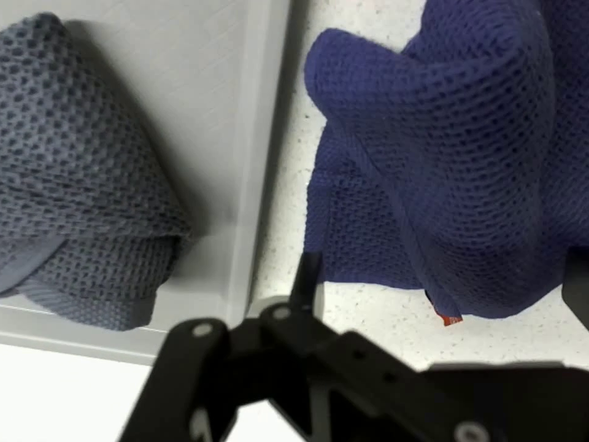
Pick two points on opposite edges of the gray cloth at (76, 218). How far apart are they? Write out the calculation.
Physical span ≈ 13.0 cm
Edges: (76, 50), (76, 321)
Apparent span = 321 - 50 = 271 px
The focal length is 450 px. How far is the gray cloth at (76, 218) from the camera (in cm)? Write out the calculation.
Distance from the camera = focal length · physical span / apparent span = 450 · 13.0 / 271 = 21.6 cm
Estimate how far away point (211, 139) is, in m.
0.239
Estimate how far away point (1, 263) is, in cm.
22.3
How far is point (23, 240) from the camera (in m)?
0.212
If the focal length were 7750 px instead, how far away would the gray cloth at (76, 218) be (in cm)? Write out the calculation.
Distance from the camera = focal length · physical span / apparent span = 7750 · 13.0 / 271 = 371.8 cm
